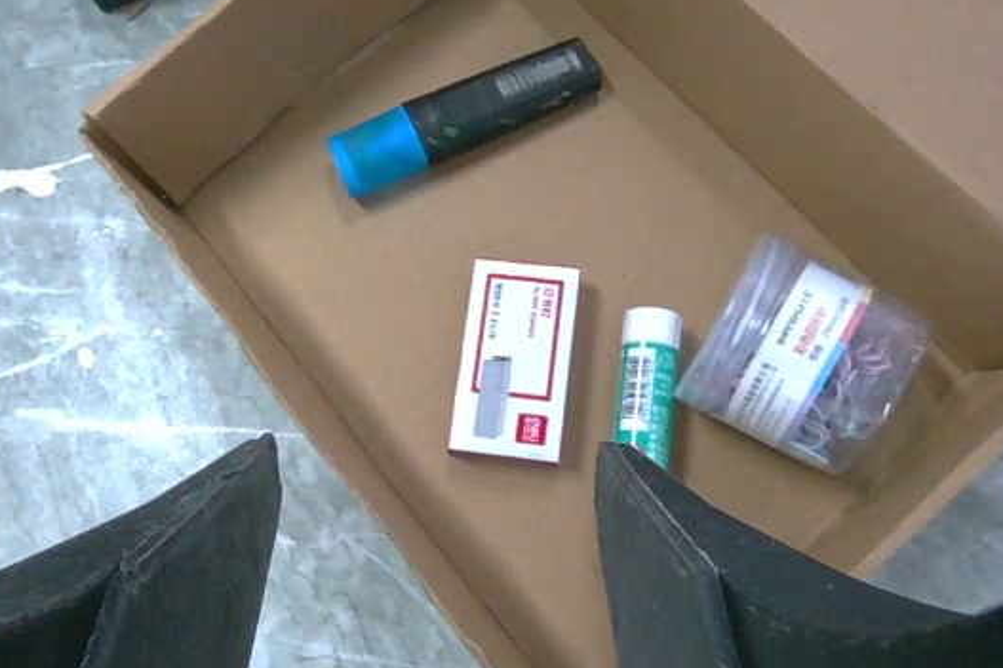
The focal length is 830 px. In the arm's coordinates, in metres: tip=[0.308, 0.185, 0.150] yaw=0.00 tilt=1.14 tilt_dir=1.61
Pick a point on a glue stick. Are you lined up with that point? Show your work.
Glue stick: at (642, 423)
Going straight down, the gripper lands at: (487, 525)
Gap right in the picture ~ 0.052 m
Gap up in the picture ~ 0.030 m
Picture right, in the arm's axes = (cos(yaw), sin(yaw)) = (cos(0.00), sin(0.00)) = (1.000, 0.000)
Picture up, in the arm's axes = (-sin(yaw), cos(yaw)) = (0.000, 1.000)
Move = gap right * picture right + gap up * picture up = 0.052 * (1.000, 0.000) + 0.030 * (0.000, 1.000) = (0.052, 0.030) m
Target = tip + move = (0.308, 0.185) + (0.052, 0.030) = (0.360, 0.215) m
Length of the move = sqrt(0.052**2 + 0.030**2) = 0.060 m
Lined up (within 0.02 m)? 0.060 >= 0.02, so no
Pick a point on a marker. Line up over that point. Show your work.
Marker: at (452, 118)
Going straight down, the gripper lands at: (487, 525)
Gap right in the picture ~ -0.011 m
Gap up in the picture ~ 0.146 m
Picture right, in the arm's axes = (cos(yaw), sin(yaw)) = (cos(0.00), sin(0.00)) = (1.000, 0.000)
Picture up, in the arm's axes = (-sin(yaw), cos(yaw)) = (0.000, 1.000)
Move = gap right * picture right + gap up * picture up = -0.011 * (1.000, 0.000) + 0.146 * (0.000, 1.000) = (-0.011, 0.146) m
Target = tip + move = (0.308, 0.185) + (-0.011, 0.146) = (0.297, 0.331) m
Length of the move = sqrt((-0.011)**2 + 0.146**2) = 0.146 m
Lined up before the move (within 0.02 m)? 0.146 >= 0.02, so no
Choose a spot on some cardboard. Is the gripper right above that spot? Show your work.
Cardboard: at (777, 122)
Going straight down, the gripper lands at: (487, 525)
Gap right in the picture ~ 0.102 m
Gap up in the picture ~ 0.132 m
Picture right, in the arm's axes = (cos(yaw), sin(yaw)) = (cos(0.00), sin(0.00)) = (1.000, 0.000)
Picture up, in the arm's axes = (-sin(yaw), cos(yaw)) = (0.000, 1.000)
Move = gap right * picture right + gap up * picture up = 0.102 * (1.000, 0.000) + 0.132 * (0.000, 1.000) = (0.102, 0.132) m
Target = tip + move = (0.308, 0.185) + (0.102, 0.132) = (0.410, 0.317) m
Length of the move = sqrt(0.102**2 + 0.132**2) = 0.167 m
Lined up (within 0.02 m)? 0.167 >= 0.02, so no
